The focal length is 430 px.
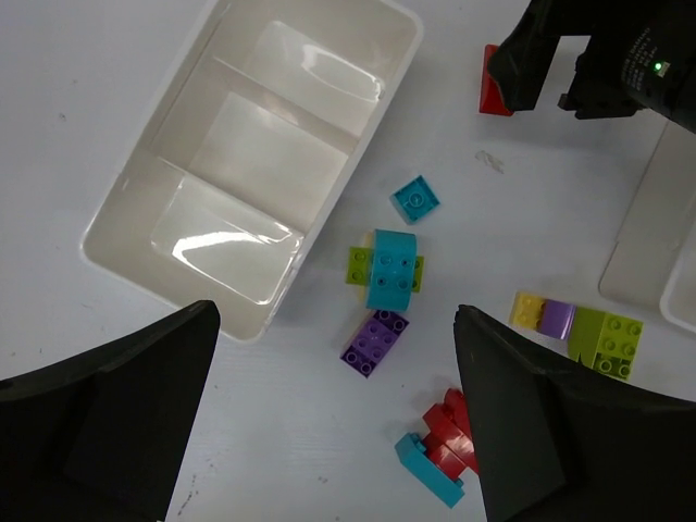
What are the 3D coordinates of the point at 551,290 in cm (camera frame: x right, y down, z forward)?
(19.6, 2.5, 40.9)

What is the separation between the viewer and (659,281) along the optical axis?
330 mm

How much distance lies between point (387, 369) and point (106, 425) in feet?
1.09

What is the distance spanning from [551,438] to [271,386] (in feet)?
1.13

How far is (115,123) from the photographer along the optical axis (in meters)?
0.38

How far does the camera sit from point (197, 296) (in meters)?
0.33

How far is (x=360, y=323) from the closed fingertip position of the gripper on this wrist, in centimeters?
25.1

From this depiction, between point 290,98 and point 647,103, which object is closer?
point 647,103

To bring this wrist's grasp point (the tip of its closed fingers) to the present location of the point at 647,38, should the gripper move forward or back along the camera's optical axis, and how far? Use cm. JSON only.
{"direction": "forward", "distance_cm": 8.6}

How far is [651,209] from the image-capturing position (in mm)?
377

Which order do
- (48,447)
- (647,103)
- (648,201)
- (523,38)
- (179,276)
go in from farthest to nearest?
1. (648,201)
2. (179,276)
3. (523,38)
4. (647,103)
5. (48,447)

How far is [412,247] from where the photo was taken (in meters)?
0.32

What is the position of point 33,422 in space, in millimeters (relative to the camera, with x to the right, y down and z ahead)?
(-48, 24, 65)

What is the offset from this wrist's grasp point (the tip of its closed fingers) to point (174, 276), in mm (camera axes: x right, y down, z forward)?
(-137, -7, 202)

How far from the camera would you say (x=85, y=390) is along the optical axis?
0.08m

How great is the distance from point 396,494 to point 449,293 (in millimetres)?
198

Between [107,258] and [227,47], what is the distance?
0.627 feet

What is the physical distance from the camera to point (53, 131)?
374 mm

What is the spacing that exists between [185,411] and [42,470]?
0.06m

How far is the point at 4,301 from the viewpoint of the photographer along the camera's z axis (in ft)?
1.23

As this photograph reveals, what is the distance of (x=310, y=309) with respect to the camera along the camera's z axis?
394 mm

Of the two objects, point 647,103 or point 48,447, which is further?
point 647,103

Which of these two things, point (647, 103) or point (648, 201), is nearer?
point (647, 103)

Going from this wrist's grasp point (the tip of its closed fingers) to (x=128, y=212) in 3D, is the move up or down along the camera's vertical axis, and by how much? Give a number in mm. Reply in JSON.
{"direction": "up", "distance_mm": 57}

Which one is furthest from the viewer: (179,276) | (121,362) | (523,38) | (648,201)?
(648,201)

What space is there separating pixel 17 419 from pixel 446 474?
379 millimetres

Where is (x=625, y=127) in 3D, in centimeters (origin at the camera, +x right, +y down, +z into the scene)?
(26.9, -13.3, 41.0)
